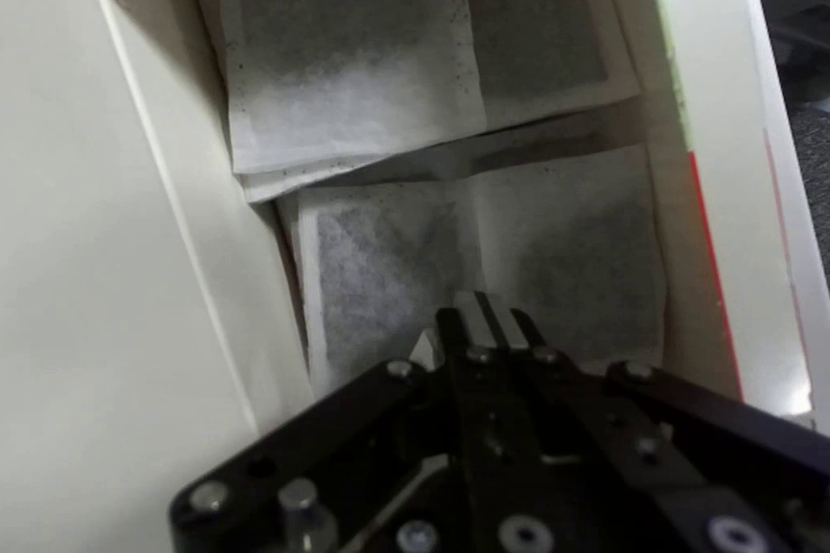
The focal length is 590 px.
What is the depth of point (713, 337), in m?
0.146
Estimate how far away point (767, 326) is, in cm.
13.4
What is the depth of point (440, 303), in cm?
20.4
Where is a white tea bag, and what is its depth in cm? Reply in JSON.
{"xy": [348, 43], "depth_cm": 18.6}
